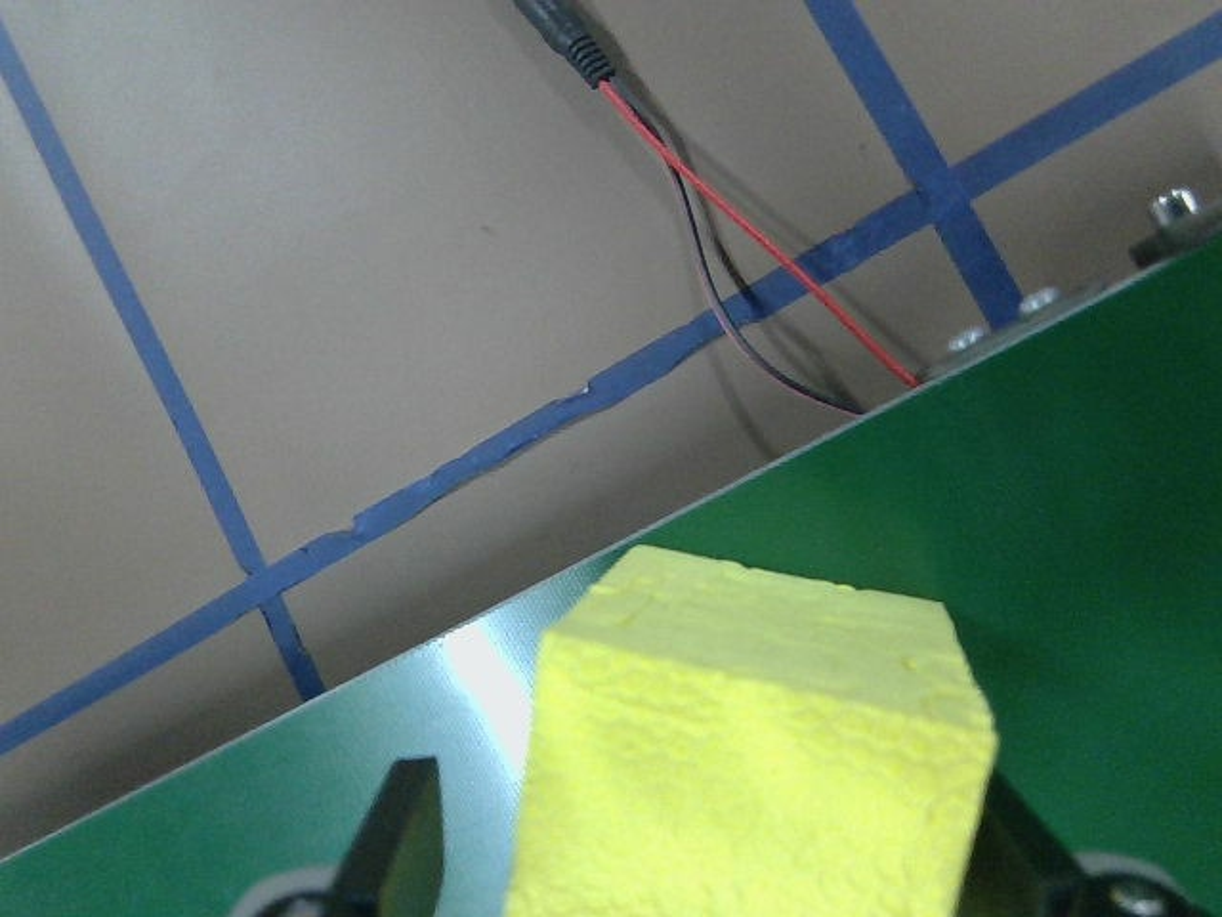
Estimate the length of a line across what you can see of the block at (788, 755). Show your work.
Actual size ≈ 6.6 cm
Opposite edges: (532, 725), (988, 780)
Size in pixels = √((988 − 532)² + (780 − 725)²) = 459 px
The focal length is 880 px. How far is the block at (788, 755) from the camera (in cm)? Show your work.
Depth = focal length × actual size / size in pixels = 880 × 6.6 / 459 = 12.7 cm
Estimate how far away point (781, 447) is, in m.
0.242
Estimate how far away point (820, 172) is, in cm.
23.4
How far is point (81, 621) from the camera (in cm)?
31.5
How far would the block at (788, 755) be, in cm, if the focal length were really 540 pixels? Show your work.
Depth = focal length × actual size / size in pixels = 540 × 6.6 / 459 = 7.8 cm
